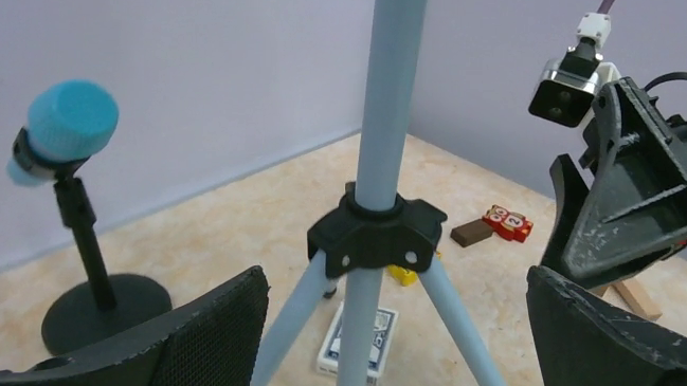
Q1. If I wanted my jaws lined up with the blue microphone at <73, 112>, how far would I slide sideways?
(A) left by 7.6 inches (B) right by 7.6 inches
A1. A

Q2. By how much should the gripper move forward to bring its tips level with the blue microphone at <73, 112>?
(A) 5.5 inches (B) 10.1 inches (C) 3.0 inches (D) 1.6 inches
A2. A

